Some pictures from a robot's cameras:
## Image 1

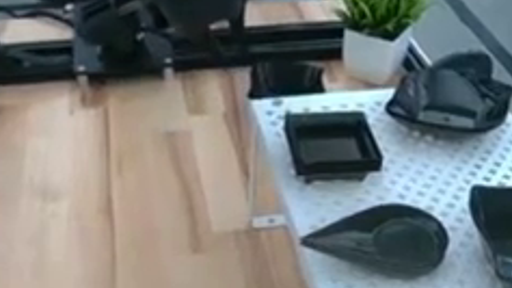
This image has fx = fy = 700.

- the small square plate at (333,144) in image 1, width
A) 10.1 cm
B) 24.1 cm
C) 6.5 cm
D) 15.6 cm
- C) 6.5 cm
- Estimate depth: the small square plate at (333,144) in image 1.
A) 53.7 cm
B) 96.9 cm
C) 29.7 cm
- A) 53.7 cm
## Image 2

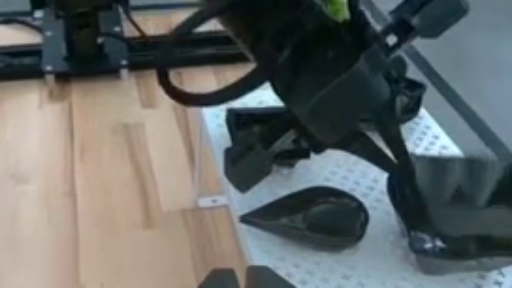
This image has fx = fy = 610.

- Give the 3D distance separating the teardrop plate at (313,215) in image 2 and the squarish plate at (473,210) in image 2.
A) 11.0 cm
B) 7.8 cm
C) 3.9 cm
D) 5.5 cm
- A) 11.0 cm
